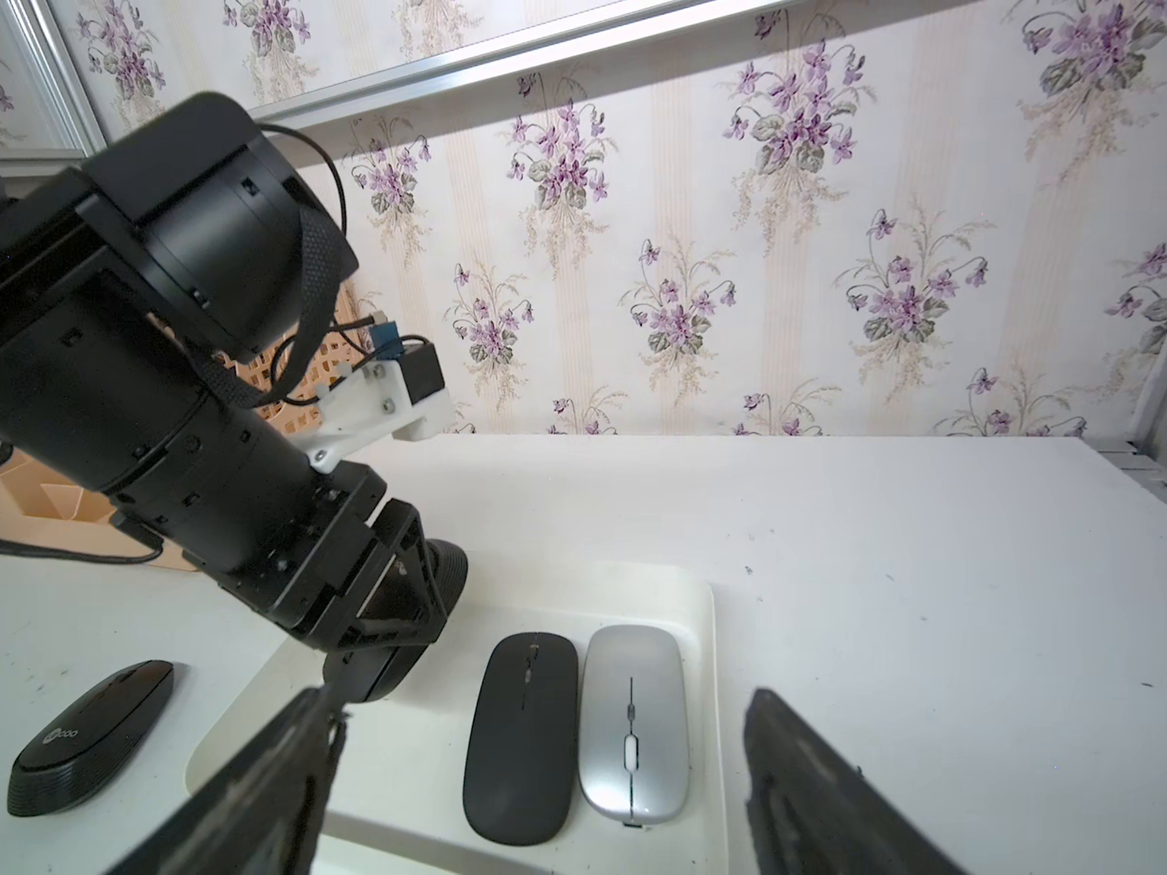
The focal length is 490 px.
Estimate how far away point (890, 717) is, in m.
0.266
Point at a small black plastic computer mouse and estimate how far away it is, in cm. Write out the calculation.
Position in the image: (81, 749)
Opposite edges: (65, 709), (118, 770)
Apparent size = sqrt((118 - 65)**2 + (770 - 709)**2) = 81 px
True size ~ 5.2 cm
Distance from the camera = focal length * true size / apparent size = 490 * 5.2 / 81 = 31.5 cm
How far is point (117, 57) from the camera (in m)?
0.658
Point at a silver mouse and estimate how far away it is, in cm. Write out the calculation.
Position in the image: (635, 767)
Opposite edges: (580, 725), (686, 725)
Apparent size = 686 - 580 = 106 px
True size ~ 5.6 cm
Distance from the camera = focal length * true size / apparent size = 490 * 5.6 / 106 = 25.9 cm
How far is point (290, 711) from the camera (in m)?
0.090
